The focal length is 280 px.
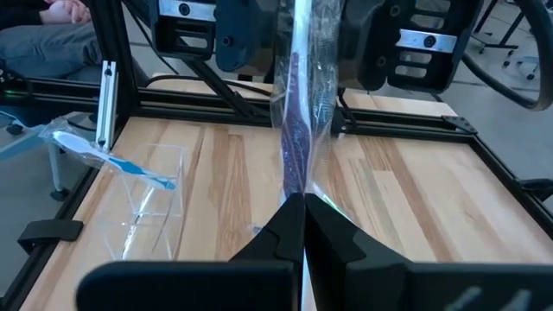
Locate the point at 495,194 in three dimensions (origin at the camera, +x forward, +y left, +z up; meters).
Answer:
(0.518, -0.409, -0.071)

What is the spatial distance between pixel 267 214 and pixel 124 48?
35.3 cm

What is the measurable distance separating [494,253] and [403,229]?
139 mm

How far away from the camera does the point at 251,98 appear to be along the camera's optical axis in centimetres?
60.5

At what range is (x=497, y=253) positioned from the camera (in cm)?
41.9

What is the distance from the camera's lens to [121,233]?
35.7cm

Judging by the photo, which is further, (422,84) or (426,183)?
(426,183)

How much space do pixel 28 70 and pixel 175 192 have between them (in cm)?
99.9

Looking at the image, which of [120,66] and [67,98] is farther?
[67,98]

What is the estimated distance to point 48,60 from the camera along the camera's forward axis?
3.255 feet

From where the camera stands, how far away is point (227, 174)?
459 mm

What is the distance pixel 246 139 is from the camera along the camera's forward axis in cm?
53.5

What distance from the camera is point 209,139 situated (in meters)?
0.519

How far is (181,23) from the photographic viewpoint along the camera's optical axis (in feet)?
0.525

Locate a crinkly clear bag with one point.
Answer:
(302, 104)

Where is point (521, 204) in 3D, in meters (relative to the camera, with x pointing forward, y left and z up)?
(0.506, -0.447, -0.086)

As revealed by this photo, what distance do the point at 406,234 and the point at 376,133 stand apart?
9.73 inches

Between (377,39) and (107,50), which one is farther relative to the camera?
(107,50)
